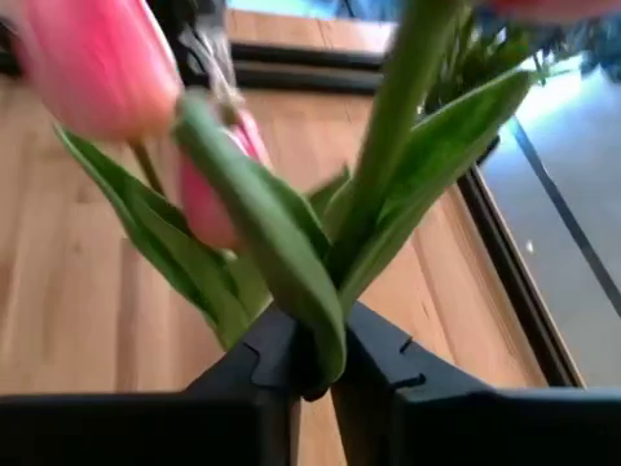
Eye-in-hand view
<question>What's nearer the camera in this picture, pixel [188, 25] or pixel [38, 317]?</question>
<answer>pixel [38, 317]</answer>
<question>How much is the distance from pixel [38, 317] to pixel [315, 21] in centimetres?</question>
<answer>56.1</answer>
<question>what is distance of pixel [124, 347] to the camera
Report lengths in centimetres.</question>
<answer>34.1</answer>
<question>Is pixel [272, 144] more than 100 cm from where the picture was taken? (Y/N)</question>
<answer>N.</answer>
<question>What's the camera depth reading for pixel [569, 122] in centimetres?</question>
<answer>245.9</answer>
